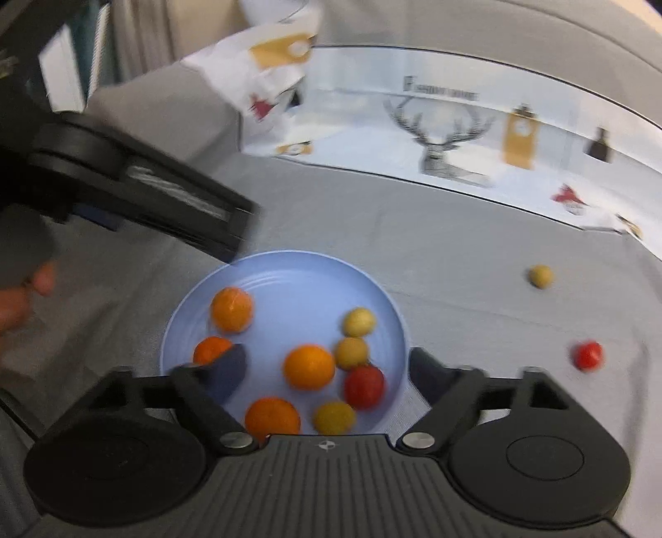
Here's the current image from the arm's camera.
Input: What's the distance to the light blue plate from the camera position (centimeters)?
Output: about 29.0 centimetres
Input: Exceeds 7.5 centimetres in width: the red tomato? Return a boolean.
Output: false
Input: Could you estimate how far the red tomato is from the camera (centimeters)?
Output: about 20.5 centimetres
